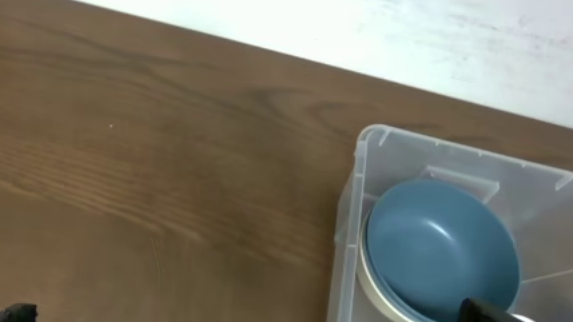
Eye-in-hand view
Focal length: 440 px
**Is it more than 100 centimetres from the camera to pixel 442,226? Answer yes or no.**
no

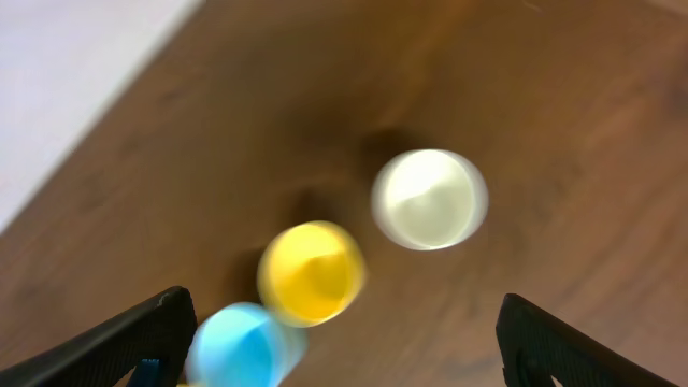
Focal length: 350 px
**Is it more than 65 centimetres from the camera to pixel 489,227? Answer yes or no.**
no

